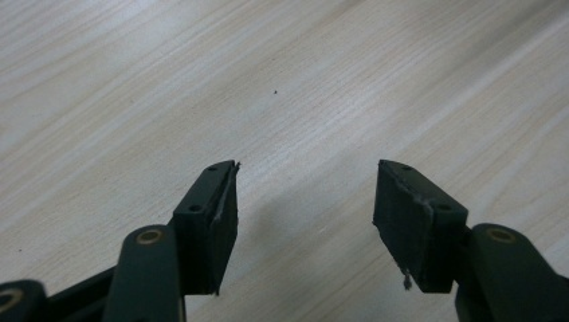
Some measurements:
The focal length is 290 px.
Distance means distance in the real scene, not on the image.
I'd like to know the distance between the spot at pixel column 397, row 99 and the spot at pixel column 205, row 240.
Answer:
11.0 centimeters
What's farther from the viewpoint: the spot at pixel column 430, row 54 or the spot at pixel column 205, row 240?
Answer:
the spot at pixel column 430, row 54
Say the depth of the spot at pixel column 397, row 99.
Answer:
13.8 centimeters
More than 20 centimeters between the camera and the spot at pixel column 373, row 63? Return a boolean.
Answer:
false
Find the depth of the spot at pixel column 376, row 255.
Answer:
11.9 centimeters
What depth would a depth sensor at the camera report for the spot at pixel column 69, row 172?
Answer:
13.7 centimeters
